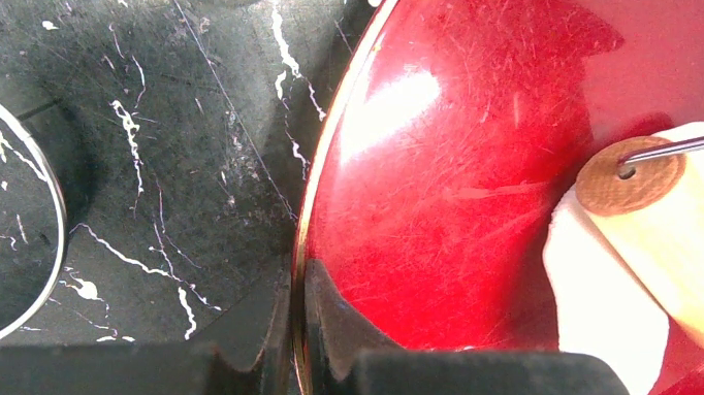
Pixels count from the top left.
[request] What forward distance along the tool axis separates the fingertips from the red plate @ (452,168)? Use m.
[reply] ~0.024 m
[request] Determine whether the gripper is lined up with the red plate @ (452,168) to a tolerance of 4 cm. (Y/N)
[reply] N
